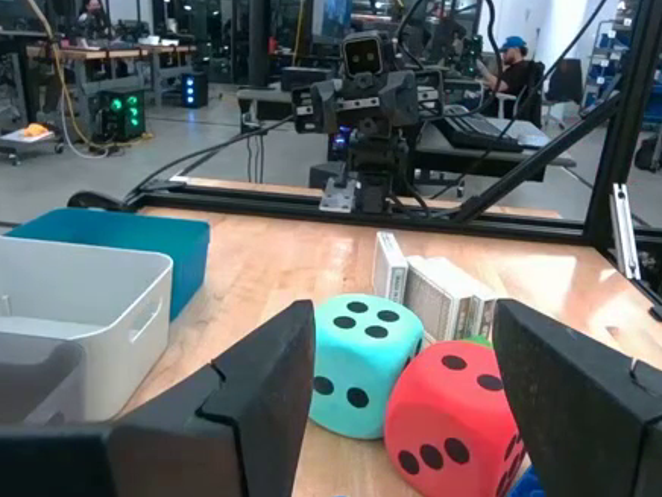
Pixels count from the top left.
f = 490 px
Operator: Imagine wiping the image blank with a sideways stroke beginning at the left border. Does the white bin at [84, 294] vanish ahead of the centre point?
Robot: Yes.
Operator: Starting at the middle of the photo, does the path to the red die at [454, 446] head towards or away from the right border?
Robot: Towards.
